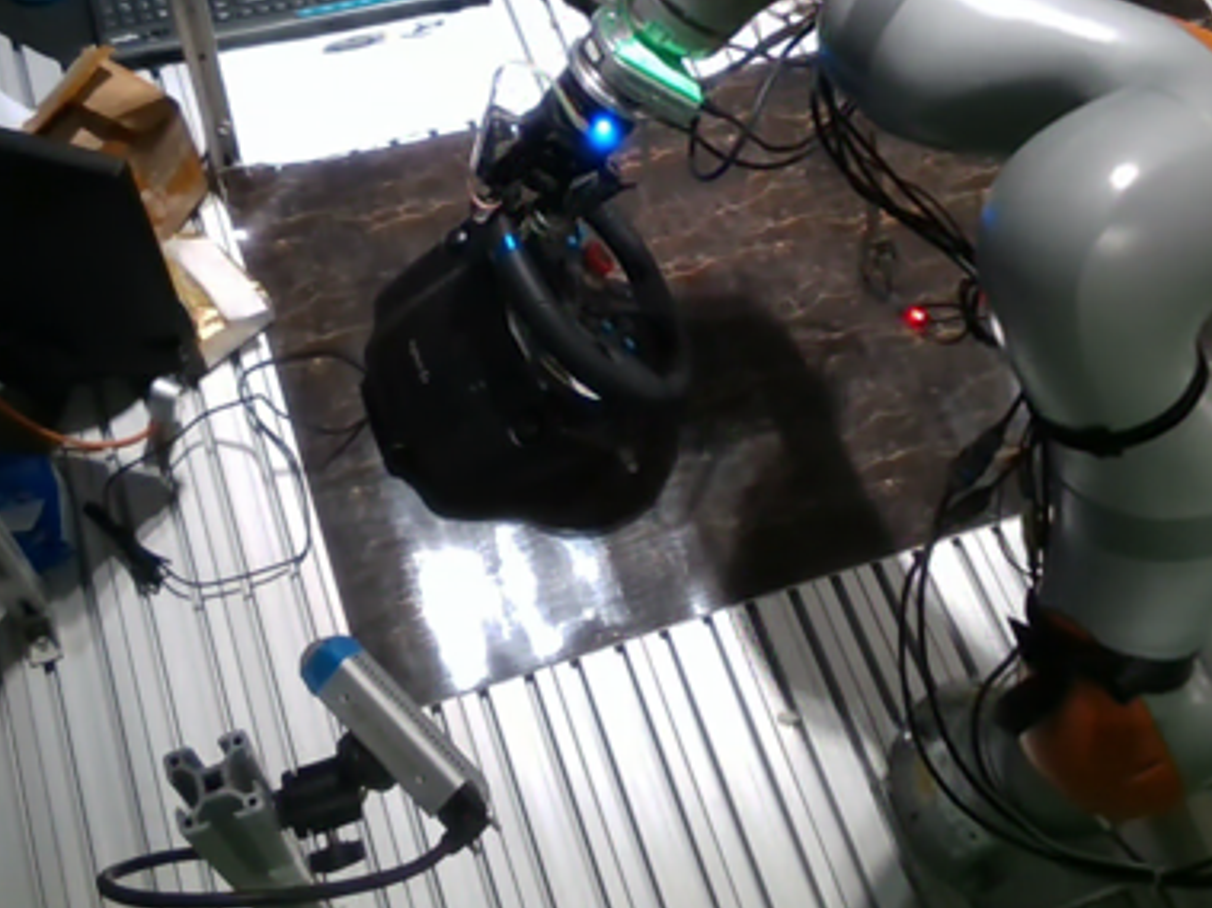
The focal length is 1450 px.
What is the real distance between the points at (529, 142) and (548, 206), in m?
0.070
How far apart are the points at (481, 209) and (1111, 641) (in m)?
0.619
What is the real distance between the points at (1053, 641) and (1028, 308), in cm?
27.4
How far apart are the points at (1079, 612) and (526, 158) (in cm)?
56.6
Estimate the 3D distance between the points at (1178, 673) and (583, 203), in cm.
60.6
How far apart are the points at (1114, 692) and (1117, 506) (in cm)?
13.1
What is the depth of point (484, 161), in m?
1.199
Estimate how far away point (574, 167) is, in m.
1.204
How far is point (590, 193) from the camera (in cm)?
124.1
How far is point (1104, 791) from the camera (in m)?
0.951
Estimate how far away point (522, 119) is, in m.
1.185
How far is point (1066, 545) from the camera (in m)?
0.936
